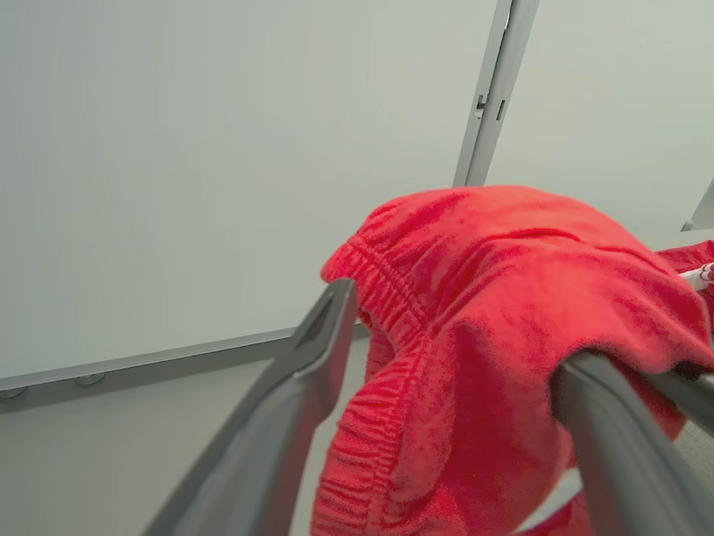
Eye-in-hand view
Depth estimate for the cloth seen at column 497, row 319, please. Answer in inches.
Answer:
Depth: 3.5 in.
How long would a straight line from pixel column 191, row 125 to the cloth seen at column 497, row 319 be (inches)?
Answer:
Approximately 21.0 in.
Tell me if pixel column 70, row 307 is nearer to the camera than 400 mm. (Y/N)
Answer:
N
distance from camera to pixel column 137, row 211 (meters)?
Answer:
I'd say 0.566 m.
